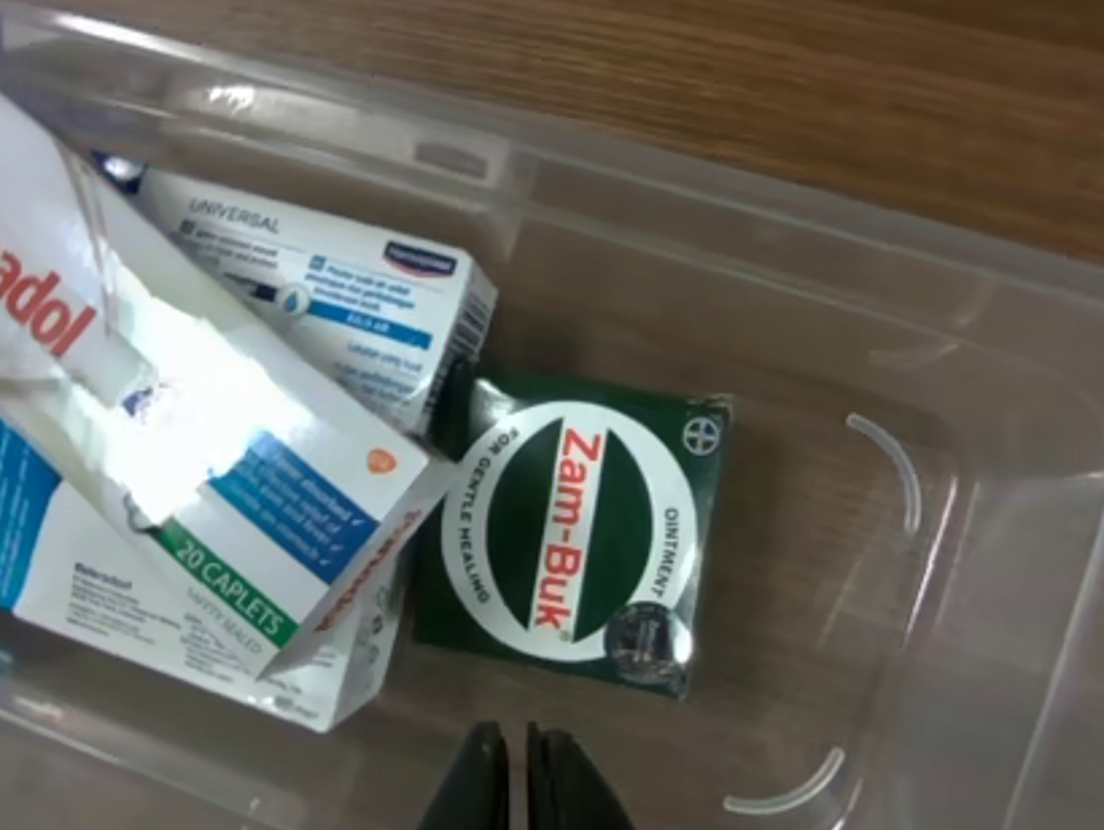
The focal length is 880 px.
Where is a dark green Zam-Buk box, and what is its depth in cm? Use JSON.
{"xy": [566, 534], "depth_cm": 18.8}
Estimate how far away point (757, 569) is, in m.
0.214
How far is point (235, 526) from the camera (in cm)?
15.5
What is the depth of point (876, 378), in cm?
21.2
